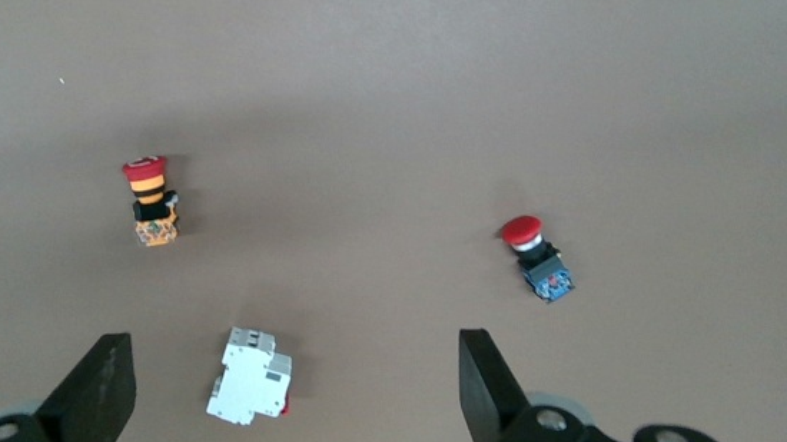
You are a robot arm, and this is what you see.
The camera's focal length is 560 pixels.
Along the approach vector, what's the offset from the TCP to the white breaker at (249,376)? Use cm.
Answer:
33.1cm.
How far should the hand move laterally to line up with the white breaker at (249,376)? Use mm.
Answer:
Left 63mm.
